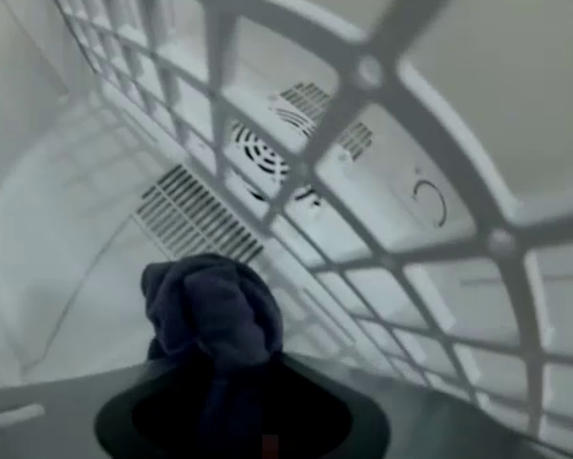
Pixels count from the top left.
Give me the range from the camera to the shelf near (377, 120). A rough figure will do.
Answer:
Roughly 16 cm
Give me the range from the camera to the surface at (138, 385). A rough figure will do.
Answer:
Roughly 5 cm
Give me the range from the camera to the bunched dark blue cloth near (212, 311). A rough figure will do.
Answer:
Roughly 9 cm
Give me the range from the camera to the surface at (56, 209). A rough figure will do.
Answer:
Roughly 9 cm
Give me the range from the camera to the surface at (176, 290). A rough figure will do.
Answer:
Roughly 9 cm
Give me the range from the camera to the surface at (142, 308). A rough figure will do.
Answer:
Roughly 9 cm
